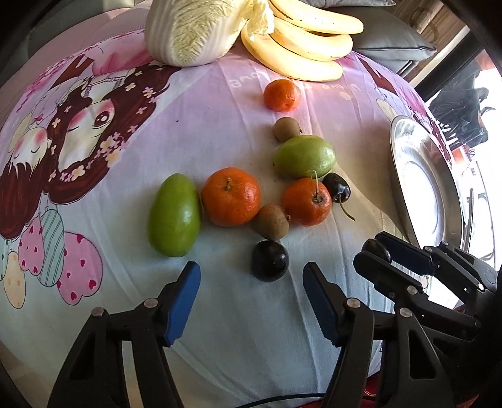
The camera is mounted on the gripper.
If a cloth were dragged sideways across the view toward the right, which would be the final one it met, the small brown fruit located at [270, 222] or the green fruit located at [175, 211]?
the small brown fruit
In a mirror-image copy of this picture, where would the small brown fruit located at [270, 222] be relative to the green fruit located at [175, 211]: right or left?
left
